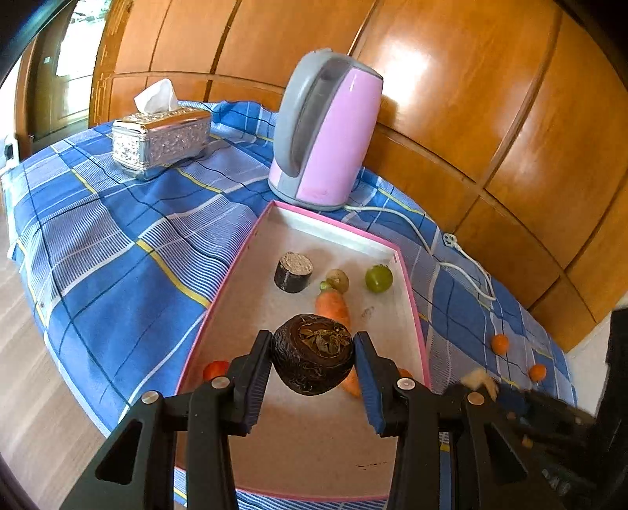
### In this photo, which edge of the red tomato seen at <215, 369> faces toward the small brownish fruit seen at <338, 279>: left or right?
right

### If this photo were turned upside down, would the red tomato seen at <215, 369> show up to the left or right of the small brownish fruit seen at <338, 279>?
right

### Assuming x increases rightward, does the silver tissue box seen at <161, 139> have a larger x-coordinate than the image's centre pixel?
no

